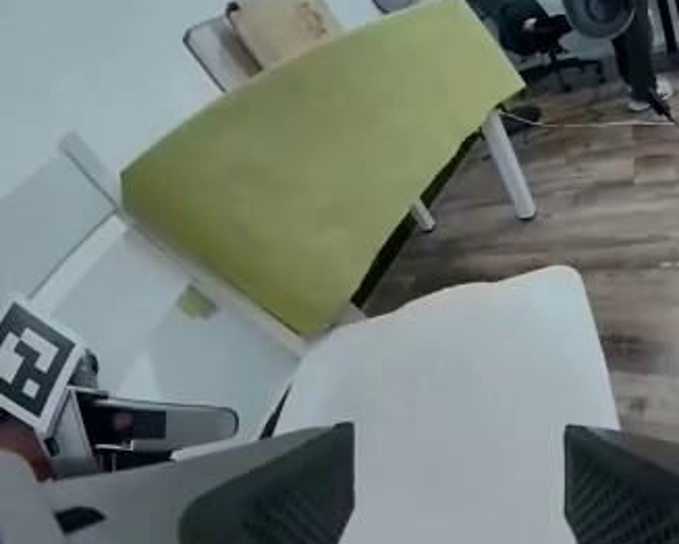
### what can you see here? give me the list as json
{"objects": ["green cloth", "white table", "black and white square marker", "gripper fingers", "office chair", "wood-look floor", "person's legs"]}

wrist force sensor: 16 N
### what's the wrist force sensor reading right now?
16 N

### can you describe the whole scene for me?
it's a tilted view of an indoor workspace, with the gripper's dark fingers along the bottom edge. a big green covering lies across a surface in the middle, with white surfaces around it and a black and white marker off to the left. behind that there's a wood-look floor, an office chair and someone standing near the top right.

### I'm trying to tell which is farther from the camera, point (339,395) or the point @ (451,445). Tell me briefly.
Point (339,395), I'd say.

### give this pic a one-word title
workspace

